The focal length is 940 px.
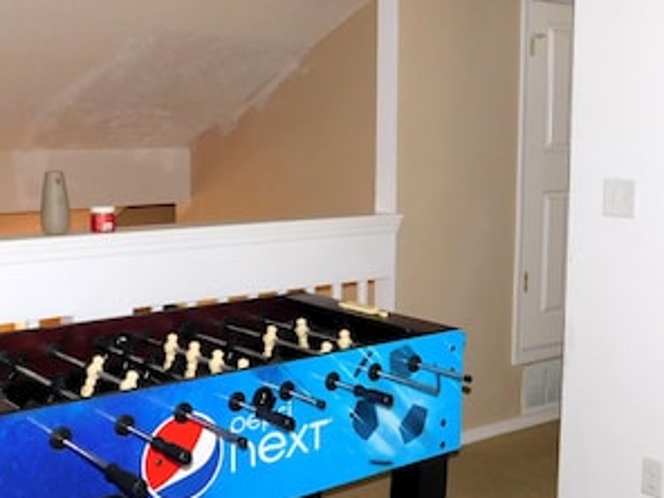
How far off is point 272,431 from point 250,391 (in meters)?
0.13

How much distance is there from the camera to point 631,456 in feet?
10.3

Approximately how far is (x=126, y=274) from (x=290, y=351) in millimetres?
947

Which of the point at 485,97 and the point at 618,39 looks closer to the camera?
the point at 618,39

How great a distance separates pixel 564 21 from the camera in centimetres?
456

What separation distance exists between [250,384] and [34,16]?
2.24m

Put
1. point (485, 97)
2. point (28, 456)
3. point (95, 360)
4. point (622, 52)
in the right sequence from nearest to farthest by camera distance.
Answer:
point (28, 456) → point (95, 360) → point (622, 52) → point (485, 97)

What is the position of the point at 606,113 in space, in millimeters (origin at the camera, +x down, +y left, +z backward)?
(-449, -906, -3122)

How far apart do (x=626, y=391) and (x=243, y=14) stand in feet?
7.88

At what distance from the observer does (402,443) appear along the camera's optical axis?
261 centimetres

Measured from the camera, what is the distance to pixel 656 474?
308 cm

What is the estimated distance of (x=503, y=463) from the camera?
13.5ft

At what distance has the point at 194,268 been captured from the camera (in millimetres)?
3480

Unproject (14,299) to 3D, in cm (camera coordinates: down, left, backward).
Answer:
(16, 104, -306)

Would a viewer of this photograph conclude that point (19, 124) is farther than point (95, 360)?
Yes

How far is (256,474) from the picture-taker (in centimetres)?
231

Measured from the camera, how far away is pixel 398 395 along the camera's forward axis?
2.57 metres

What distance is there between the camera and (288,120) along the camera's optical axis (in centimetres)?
487

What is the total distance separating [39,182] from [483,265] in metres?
2.35

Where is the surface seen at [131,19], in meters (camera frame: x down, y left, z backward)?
(-1.00, 0.87, -4.06)

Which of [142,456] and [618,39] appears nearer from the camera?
[142,456]

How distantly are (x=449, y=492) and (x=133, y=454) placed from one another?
6.51 feet

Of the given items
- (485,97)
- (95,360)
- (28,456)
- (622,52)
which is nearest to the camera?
(28,456)
